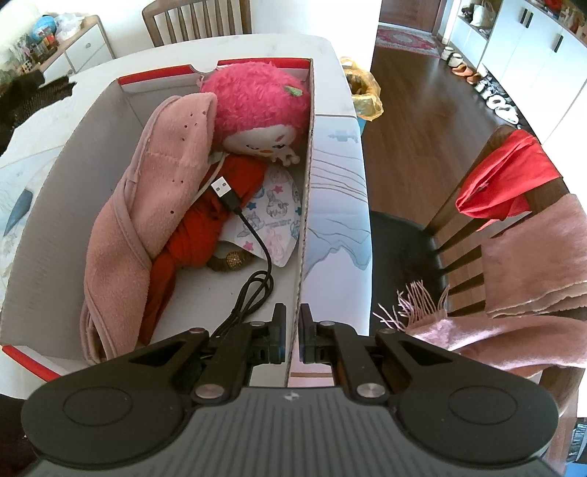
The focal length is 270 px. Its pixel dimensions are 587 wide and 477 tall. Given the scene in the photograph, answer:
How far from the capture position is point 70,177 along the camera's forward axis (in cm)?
18.4

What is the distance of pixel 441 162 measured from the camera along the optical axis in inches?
48.81

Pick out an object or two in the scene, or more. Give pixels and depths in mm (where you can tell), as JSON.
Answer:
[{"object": "yellow plastic bag", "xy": [363, 92], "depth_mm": 1129}, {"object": "pink fleece cloth", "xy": [161, 191], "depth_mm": 175}, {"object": "patterned face mask", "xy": [273, 217], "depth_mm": 239}, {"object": "pink plush doll", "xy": [257, 103], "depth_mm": 171}, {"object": "brown bracelet", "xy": [229, 261]}, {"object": "black USB cable", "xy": [269, 262]}]

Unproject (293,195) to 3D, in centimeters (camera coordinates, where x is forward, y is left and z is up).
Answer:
(25.2, -0.2, 4.7)

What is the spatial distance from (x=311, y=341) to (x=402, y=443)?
0.054m

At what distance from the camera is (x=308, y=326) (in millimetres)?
99

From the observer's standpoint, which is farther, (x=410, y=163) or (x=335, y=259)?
(x=410, y=163)

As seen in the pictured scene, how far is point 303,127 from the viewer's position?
0.203 m

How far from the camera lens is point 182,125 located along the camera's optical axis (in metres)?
0.169

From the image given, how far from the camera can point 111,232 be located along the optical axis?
16.7cm

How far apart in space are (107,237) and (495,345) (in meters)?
0.502

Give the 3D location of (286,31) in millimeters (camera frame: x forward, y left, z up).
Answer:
(968, 22, 976)

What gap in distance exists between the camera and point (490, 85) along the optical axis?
1.489m

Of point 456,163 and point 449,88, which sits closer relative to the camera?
point 456,163

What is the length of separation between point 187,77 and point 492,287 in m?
0.522

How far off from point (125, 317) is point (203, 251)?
0.081 metres

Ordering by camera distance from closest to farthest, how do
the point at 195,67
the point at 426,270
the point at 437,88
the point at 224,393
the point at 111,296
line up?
the point at 224,393
the point at 111,296
the point at 195,67
the point at 426,270
the point at 437,88

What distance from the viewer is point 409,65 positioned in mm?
1675
